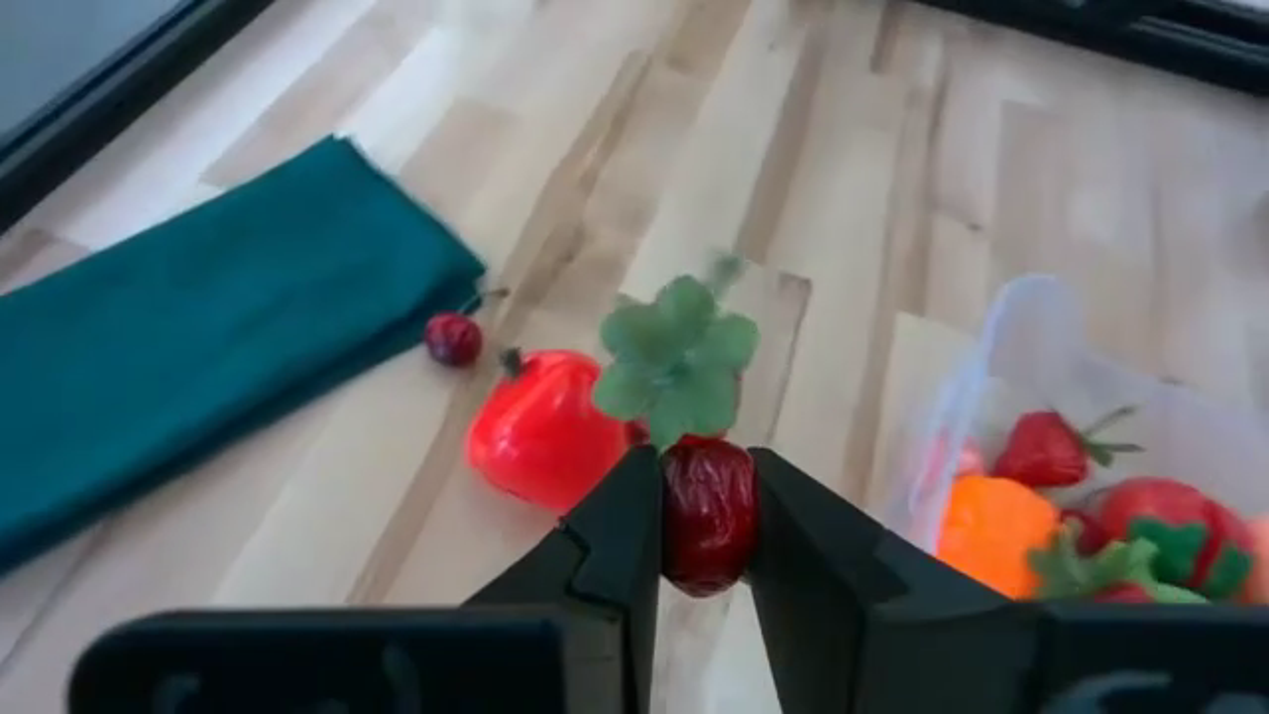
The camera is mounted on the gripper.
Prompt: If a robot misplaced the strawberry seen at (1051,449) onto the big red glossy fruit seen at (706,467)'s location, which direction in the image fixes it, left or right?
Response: right

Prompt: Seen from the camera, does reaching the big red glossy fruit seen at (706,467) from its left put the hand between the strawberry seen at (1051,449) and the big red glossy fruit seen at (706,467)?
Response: no

